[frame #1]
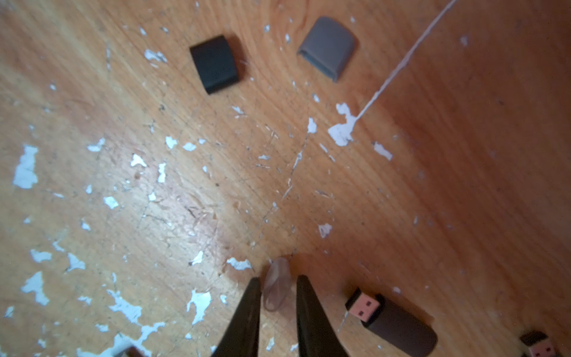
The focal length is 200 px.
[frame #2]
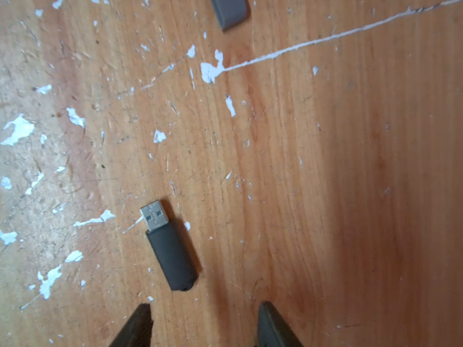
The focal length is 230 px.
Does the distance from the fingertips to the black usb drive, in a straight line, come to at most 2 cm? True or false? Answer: false
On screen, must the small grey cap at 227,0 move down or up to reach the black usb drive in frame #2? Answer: down
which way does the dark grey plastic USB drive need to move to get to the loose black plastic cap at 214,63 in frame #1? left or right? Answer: left
